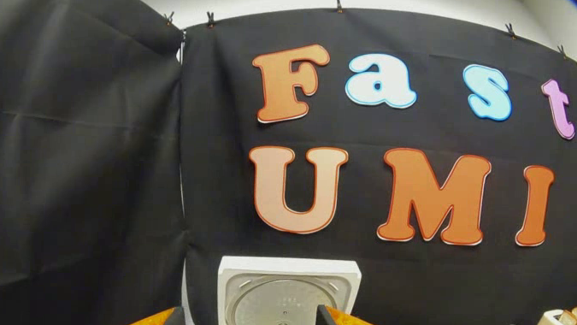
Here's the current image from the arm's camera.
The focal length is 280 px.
Q: The spot at (x=146, y=97) or the spot at (x=95, y=240), which one's closer?
A: the spot at (x=95, y=240)
Q: The spot at (x=119, y=129) or the spot at (x=198, y=0), which one's closer?
A: the spot at (x=119, y=129)
Q: The spot at (x=95, y=240) to the spot at (x=384, y=186), how far? I need it in metres.
A: ~0.856 m
Q: Estimate depth: the spot at (x=384, y=186). I need it in metres.
A: ~0.814 m
